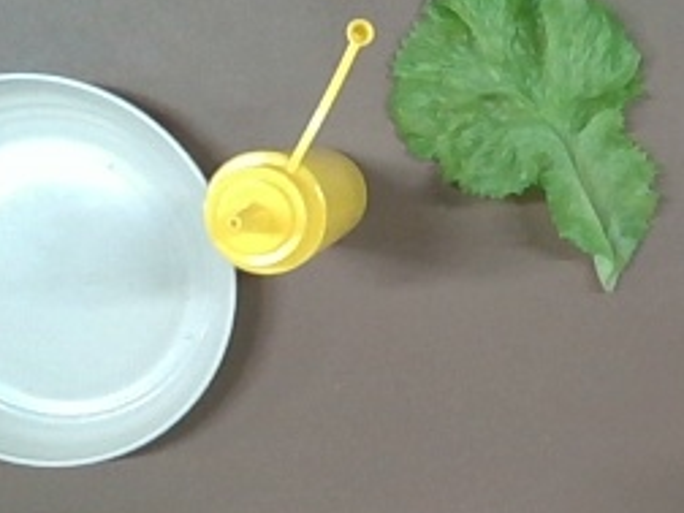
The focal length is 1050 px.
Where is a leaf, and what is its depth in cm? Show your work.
Position in the image: (514, 69)
Opposite edges: (419, 19), (652, 178)
Size in the image = sqrt((652 - 419)^2 + (178 - 19)^2) = 282 px
Real size: about 14.0 cm
Depth = focal length * real size / size in the image = 1050 * 14.0 / 282 = 52.1 cm
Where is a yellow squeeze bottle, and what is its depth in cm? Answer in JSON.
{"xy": [280, 204], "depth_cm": 39.6}
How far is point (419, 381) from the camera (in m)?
0.559
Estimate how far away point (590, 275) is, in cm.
54.9
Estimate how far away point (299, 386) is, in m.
0.559
